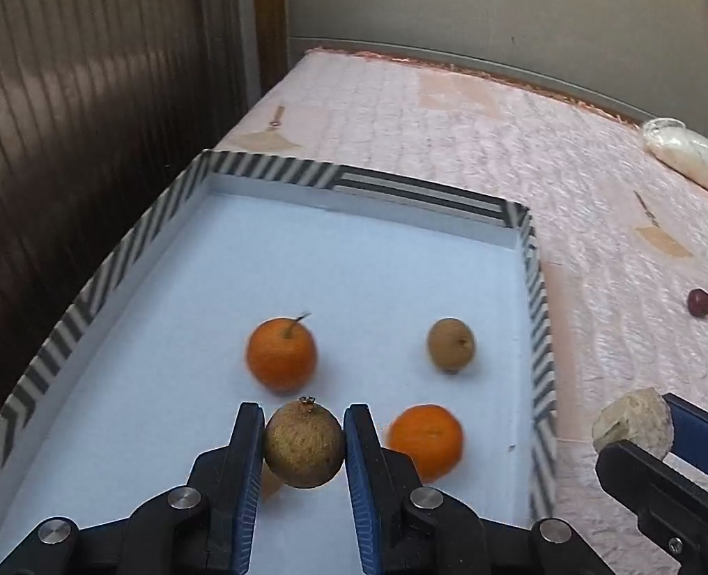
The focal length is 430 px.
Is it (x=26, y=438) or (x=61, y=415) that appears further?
(x=61, y=415)

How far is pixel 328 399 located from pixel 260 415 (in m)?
0.09

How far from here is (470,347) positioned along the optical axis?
0.647 ft

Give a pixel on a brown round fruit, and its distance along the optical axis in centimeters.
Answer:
(304, 445), 10.4 centimeters

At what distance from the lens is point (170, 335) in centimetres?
20.9

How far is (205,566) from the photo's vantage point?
0.198 feet

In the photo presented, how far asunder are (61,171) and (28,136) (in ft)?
0.19

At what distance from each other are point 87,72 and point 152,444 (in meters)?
0.37

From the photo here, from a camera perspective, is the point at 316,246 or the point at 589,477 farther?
the point at 316,246

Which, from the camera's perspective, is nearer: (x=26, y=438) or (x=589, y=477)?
(x=26, y=438)

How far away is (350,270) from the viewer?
0.25m

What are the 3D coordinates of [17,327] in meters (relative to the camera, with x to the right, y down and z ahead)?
(-0.300, 0.031, 0.297)

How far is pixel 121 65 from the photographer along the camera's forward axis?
37.2 cm

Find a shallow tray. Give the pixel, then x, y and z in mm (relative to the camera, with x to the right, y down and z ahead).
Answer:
(139, 238), at (-119, -29, 219)

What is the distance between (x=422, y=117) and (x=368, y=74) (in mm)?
146

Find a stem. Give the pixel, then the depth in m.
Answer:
(290, 326), 0.183 m

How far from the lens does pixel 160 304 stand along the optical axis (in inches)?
8.76

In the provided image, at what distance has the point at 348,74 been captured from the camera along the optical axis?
0.52m

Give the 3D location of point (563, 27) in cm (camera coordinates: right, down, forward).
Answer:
(38.8, -46.6, 60.2)

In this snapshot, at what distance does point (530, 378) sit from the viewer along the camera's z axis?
0.638 ft

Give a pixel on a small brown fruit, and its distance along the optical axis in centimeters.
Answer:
[451,344], 19.6 centimeters
